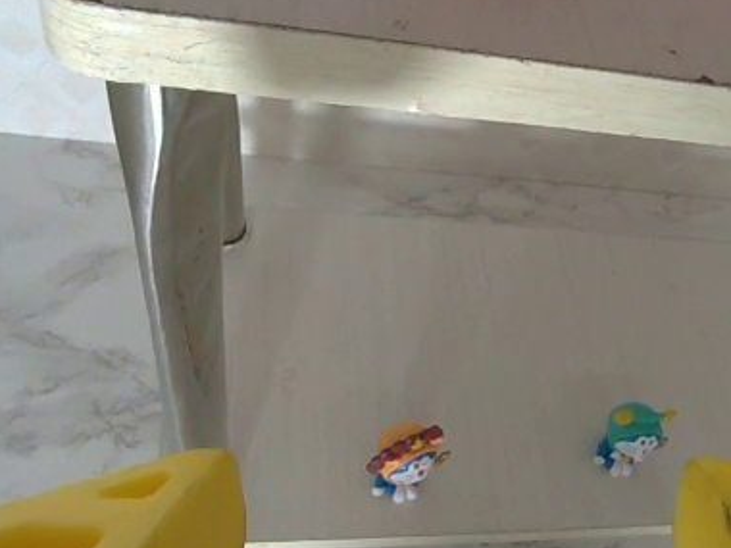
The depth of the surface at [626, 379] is 0.433m.
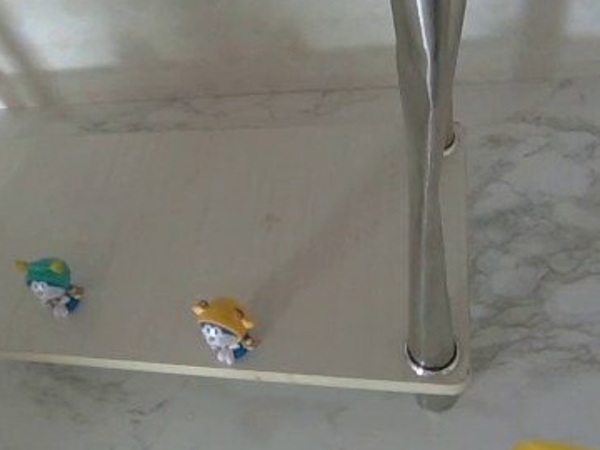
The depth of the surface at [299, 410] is 0.444m.
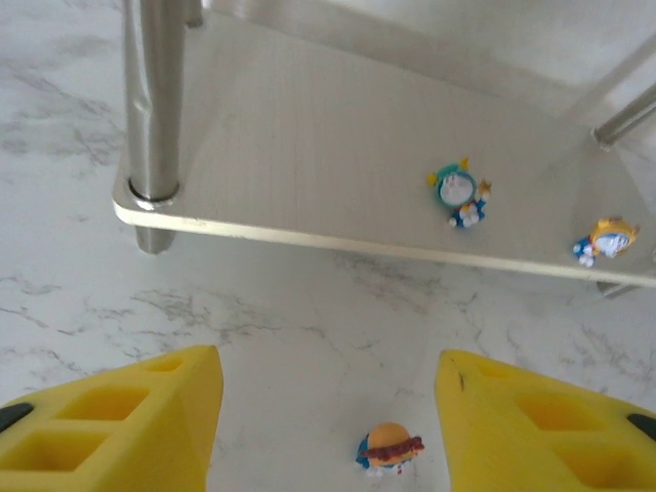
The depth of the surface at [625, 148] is 0.627m.
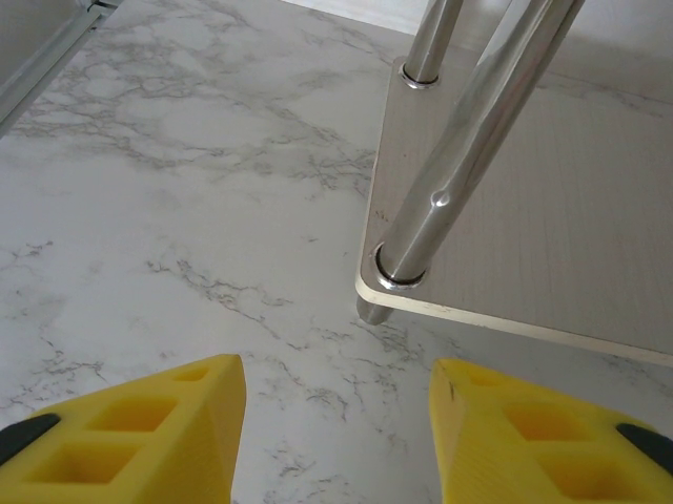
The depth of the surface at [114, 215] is 0.283m.
